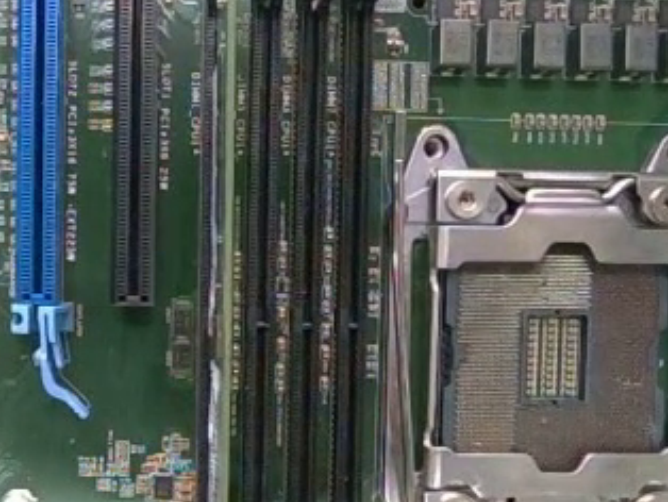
Question: distance camera point (388, 381)
(Unit: centimetres) Number only.
Answer: 19.3

Question: Distance of the silver processor socket at pixel (560, 352) from camera < 50 cm?
Answer: Yes.

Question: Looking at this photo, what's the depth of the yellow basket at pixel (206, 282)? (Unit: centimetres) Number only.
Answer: Not found.

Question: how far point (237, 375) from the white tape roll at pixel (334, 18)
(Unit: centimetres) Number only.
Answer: White tape roll not visible.

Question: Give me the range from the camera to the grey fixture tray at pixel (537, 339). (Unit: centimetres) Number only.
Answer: Not found.

Question: Compute the depth of point (664, 132) in camera coordinates. (Unit: centimetres) Number only.
Answer: 21.0

Question: camera to the ram at pixel (218, 235) distance pls
(Unit: centimetres) Number only.
Answer: 18.6

